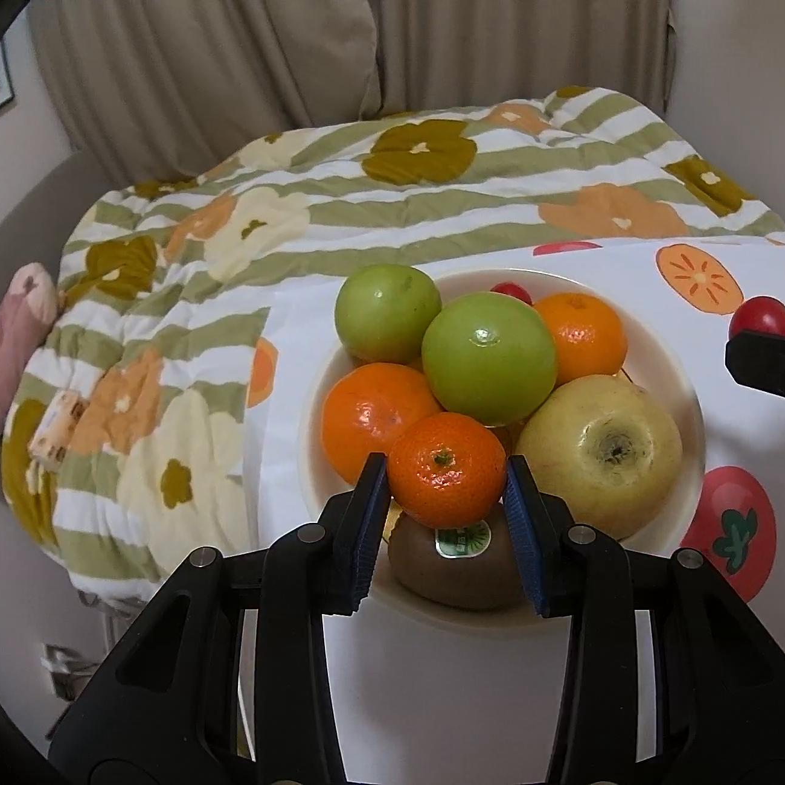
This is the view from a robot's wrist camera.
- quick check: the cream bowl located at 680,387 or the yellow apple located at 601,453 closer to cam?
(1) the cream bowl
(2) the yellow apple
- 2
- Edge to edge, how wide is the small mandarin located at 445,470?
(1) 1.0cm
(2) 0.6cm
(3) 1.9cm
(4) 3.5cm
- 4
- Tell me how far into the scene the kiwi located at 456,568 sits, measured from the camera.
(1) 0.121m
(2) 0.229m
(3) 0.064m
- 1
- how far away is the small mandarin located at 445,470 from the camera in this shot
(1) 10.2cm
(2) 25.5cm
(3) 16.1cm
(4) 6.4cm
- 1
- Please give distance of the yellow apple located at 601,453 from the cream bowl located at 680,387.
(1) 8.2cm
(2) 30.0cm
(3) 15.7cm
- 1
